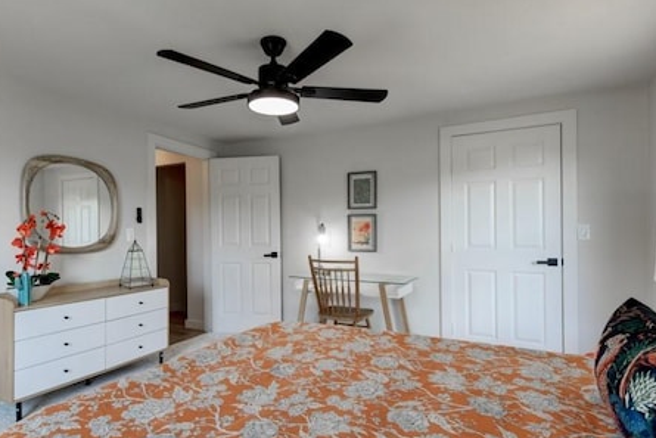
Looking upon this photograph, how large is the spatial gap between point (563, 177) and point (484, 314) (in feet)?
4.17

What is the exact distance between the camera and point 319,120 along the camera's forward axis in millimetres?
3861

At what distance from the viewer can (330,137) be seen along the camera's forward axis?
4258mm

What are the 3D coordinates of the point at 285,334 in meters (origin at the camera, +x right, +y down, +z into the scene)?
(-0.21, 0.56, 1.97)

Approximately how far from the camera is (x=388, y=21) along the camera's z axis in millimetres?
2161

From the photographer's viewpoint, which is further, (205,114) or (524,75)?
(205,114)

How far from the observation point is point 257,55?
2.47m

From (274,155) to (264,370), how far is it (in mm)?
3263

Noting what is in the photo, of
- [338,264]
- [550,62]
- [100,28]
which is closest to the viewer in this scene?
[100,28]

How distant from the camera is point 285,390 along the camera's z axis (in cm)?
128

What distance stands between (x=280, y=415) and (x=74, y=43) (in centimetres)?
229

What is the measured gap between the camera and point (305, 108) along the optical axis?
11.6 ft

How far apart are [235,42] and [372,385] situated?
1.91 m

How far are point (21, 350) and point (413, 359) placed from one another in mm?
2229

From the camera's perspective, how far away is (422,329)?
12.6 feet

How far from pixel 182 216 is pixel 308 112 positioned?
2.96m

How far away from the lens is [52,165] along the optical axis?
2899 mm

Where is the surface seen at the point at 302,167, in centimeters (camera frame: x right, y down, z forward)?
(-28, -54, 438)

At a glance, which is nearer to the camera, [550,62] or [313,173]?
[550,62]

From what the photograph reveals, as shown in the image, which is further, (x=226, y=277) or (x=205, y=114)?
(x=226, y=277)

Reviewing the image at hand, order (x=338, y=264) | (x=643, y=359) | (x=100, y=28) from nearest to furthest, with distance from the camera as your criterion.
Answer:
(x=643, y=359), (x=100, y=28), (x=338, y=264)

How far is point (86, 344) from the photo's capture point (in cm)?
263

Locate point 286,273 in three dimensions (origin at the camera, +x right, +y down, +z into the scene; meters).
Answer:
(-0.46, 0.59, 4.36)
